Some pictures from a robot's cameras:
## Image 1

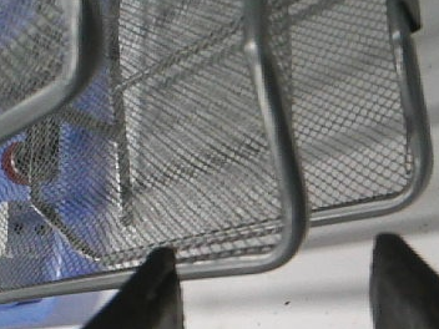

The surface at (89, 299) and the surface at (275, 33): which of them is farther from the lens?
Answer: The surface at (89, 299)
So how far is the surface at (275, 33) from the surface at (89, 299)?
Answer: Approximately 0.349 metres
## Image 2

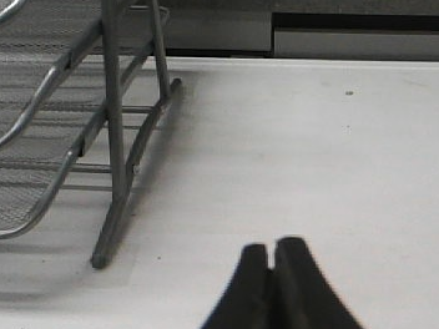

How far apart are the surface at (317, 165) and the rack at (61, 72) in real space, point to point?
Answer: Approximately 0.228 metres
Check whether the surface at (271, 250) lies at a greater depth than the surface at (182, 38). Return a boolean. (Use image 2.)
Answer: False
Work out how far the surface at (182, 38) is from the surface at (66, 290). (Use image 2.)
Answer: Approximately 0.380 metres
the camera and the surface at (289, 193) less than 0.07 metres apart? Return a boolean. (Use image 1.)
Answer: False
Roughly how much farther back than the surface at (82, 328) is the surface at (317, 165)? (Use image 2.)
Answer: Approximately 0.138 metres
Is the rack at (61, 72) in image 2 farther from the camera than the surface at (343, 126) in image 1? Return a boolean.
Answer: True
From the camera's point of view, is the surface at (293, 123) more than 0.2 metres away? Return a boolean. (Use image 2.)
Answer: True
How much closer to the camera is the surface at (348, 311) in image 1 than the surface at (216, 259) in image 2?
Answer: 0.134 metres
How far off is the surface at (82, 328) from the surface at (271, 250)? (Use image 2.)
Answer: Approximately 0.115 metres
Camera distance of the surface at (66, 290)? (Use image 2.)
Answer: Approximately 0.381 metres
